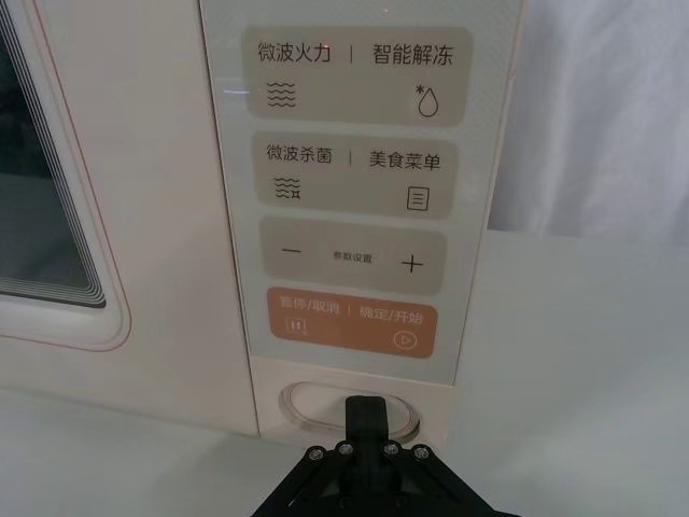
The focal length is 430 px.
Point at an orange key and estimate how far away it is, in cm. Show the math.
Position in the image: (353, 322)
Opposite edges: (268, 312), (435, 333)
Size in the image = √((435 - 268)² + (333 - 312)²) = 168 px
Real size ≈ 5.9 cm
Distance = focal length · real size / size in the image = 430 · 5.9 / 168 = 15.1 cm
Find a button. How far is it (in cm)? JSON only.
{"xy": [322, 405], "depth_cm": 17.3}
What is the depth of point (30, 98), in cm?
13.5
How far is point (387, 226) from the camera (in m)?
0.127
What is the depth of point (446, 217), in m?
0.122
